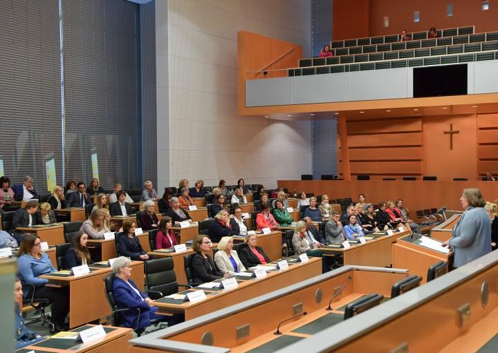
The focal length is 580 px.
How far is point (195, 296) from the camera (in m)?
4.895
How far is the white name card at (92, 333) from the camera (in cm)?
385.9
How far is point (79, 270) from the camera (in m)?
5.980
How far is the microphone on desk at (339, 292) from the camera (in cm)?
439.1
